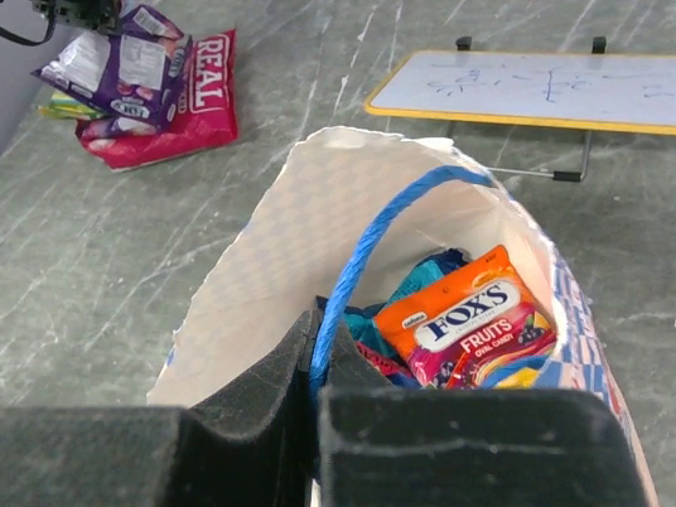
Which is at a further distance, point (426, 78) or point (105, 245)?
point (105, 245)

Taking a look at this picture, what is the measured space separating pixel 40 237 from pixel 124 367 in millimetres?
243

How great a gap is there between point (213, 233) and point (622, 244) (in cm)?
44.5

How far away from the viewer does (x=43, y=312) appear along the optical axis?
62.1cm

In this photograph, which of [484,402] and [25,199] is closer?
[484,402]

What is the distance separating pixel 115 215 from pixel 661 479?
25.89 inches

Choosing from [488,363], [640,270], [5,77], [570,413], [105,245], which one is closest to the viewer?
[570,413]

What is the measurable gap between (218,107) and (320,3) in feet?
0.752

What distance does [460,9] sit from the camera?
2.093 ft

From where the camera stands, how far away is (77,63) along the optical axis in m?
0.540

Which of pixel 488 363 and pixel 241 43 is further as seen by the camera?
pixel 241 43

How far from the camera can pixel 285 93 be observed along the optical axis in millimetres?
657

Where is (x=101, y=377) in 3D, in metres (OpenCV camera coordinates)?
(-0.272, 0.143, 0.565)

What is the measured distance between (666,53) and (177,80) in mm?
568

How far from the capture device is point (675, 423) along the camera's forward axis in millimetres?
412

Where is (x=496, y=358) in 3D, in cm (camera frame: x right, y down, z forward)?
(12.5, 8.3, 38.8)

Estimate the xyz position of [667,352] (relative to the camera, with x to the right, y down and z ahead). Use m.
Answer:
(0.294, 0.088, 0.434)

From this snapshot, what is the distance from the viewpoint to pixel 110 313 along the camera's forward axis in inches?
23.42

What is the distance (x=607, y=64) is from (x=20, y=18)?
0.832 meters

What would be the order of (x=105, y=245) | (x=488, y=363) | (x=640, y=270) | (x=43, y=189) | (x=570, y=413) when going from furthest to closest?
1. (x=43, y=189)
2. (x=105, y=245)
3. (x=640, y=270)
4. (x=488, y=363)
5. (x=570, y=413)

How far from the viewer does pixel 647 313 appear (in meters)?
0.450

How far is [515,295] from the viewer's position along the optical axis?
42.1cm

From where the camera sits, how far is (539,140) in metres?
0.543
